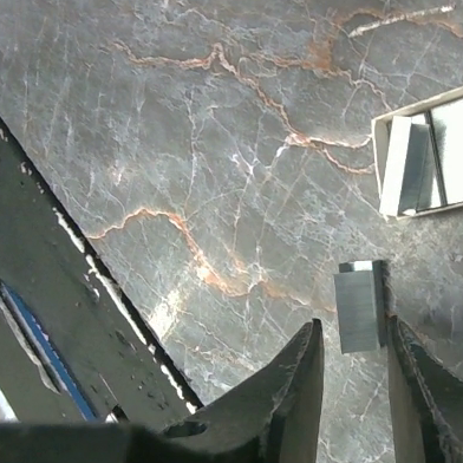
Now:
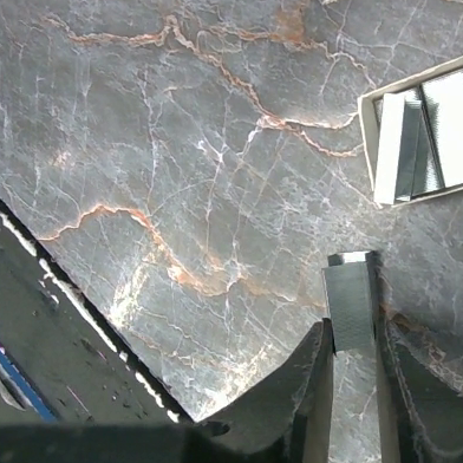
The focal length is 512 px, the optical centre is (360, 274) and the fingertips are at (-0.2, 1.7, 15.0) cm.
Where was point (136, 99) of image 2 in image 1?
[182, 115]
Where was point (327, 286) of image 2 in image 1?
[336, 292]
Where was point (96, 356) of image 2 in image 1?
[127, 347]
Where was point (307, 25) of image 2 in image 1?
[335, 55]
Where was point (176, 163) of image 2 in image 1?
[212, 173]
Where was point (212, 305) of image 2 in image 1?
[233, 305]
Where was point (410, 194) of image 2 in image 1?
[415, 209]
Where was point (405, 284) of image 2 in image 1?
[408, 293]
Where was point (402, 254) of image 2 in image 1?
[407, 265]
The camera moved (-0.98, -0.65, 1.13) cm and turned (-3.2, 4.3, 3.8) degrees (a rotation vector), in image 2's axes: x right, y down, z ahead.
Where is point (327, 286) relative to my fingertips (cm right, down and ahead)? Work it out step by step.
Match in image 1: (336, 292)
Lens distortion: small
Without the rotation = (336, 292) rotated by (3.2, -4.3, -3.8) degrees = (298, 266)
Disparity in x = 298 - 327 = -29 px
Pixels from centre = 298 - 360 = -62 px
Depth = (focal length * move right - pixels from centre * move ahead) / disparity = (512 * (-0.98) - (-62) * 1.13) / (-29) = (-501.76 - (-70.06)) / (-29) = -431.7 / (-29) = 14.9 cm
Right of the camera = (x - centre x) * depth / focal length = (327 - 360) * 14.9 / 512 = -1.0 cm
Down from the camera = (y - centre y) * depth / focal length = (286 - 274) * 14.9 / 512 = 0.3 cm
From the fingertips = (right, down, depth) - fingertips = (-1.0, 0.3, 14.9) - (-0.2, 1.7, 15.0) = (-0.8, -1.4, -0.1) cm
Between the fingers? maybe
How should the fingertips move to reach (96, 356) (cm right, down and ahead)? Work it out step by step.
Match in image 1: (127, 347)
Lens distortion: small
Without the rotation = (127, 347) rotated by (3.2, -4.3, -3.8) degrees = (86, 337)
Disparity in y = 337 - 356 = -19 px
Pixels from centre = 337 - 274 = 63 px
Depth = (focal length * move down - pixels from centre * move ahead) / disparity = (512 * (-0.65) - 63 * 1.13) / (-19) = (-332.8 - 71.19) / (-19) = -403.99 / (-19) = 21.3 cm
Right of the camera = (x - centre x) * depth / focal length = (96 - 360) * 21.3 / 512 = -11.0 cm
Down from the camera = (y - centre y) * depth / focal length = (356 - 274) * 21.3 / 512 = 3.4 cm
From the fingertips = (right, down, depth) - fingertips = (-11.0, 3.4, 21.3) - (-0.2, 1.7, 15.0) = (-10.8, 1.7, 6.3) cm
Between the fingers? no
